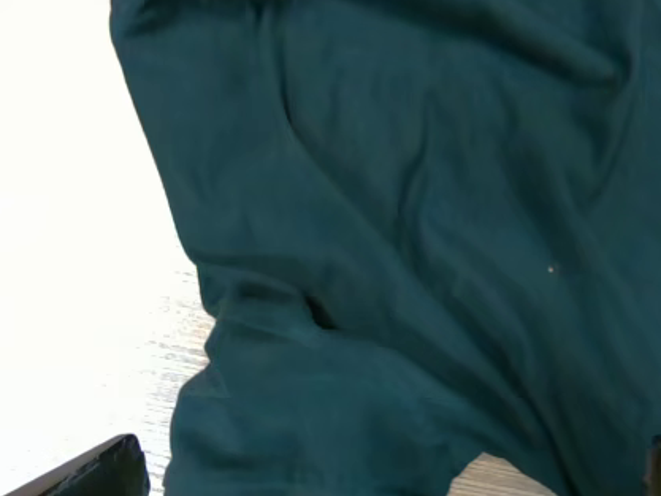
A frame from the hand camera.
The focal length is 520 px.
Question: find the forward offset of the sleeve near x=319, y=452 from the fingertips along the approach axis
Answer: 14.1 centimeters more.

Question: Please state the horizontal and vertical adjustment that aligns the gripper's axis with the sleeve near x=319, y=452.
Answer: Go 4.3 centimeters left and 13.9 centimeters down.

